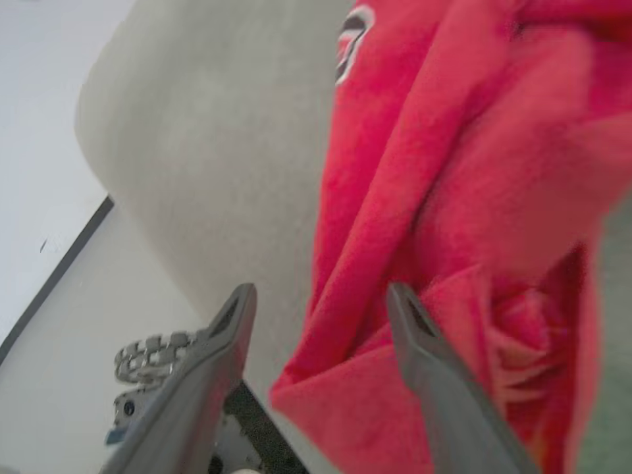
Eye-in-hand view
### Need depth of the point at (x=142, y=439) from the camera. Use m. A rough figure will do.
Somewhere near 0.06 m.

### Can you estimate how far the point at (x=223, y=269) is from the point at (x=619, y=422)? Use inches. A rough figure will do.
It's about 7 in.

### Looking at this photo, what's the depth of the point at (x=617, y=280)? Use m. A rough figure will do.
Estimated at 0.11 m.

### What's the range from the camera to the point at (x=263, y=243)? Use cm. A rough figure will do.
19 cm from the camera.

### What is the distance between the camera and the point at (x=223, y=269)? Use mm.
About 201 mm.

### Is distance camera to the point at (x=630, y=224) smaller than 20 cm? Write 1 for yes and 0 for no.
1

